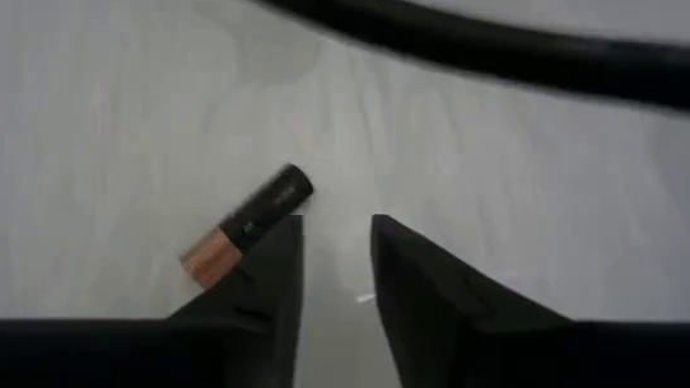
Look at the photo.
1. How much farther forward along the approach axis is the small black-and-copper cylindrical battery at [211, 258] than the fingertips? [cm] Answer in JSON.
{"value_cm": 2.0}
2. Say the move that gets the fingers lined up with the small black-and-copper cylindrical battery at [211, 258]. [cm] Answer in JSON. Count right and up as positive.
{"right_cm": -3.8, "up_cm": -2.1}
